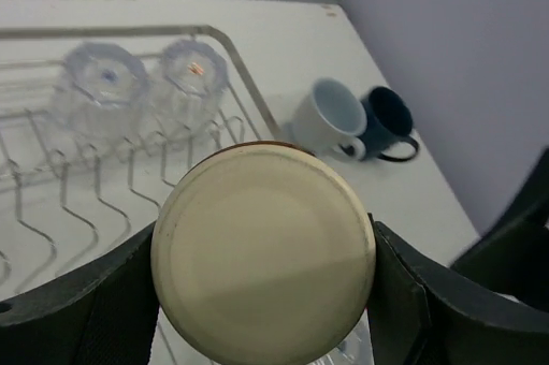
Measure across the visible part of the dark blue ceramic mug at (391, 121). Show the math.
Real size: about 9.7 cm
Edge pixels: (375, 157), (401, 100)
Apparent size = sqrt((401 - 375)^2 + (157 - 100)^2) = 63 px
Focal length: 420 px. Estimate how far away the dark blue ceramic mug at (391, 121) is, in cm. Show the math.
Depth = focal length * real size / apparent size = 420 * 9.7 / 63 = 64.7 cm
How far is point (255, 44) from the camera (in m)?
0.646
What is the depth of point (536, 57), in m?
0.671
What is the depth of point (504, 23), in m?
0.693
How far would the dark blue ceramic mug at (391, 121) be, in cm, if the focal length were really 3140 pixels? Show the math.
Depth = focal length * real size / apparent size = 3140 * 9.7 / 63 = 483.5 cm
